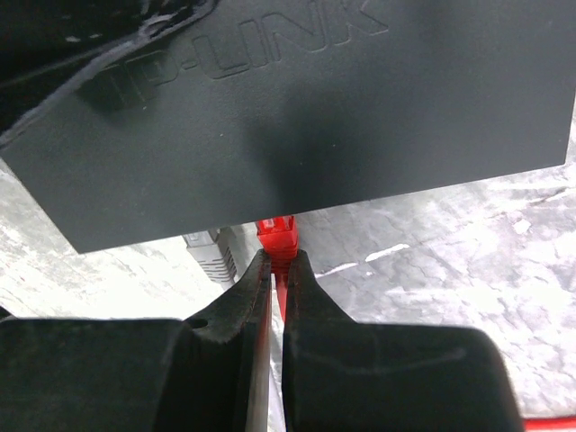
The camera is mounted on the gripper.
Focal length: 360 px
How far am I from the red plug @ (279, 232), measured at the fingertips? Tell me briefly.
I'd put it at 1 in.
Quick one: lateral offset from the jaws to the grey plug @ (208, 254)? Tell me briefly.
It comes to 1 in left.
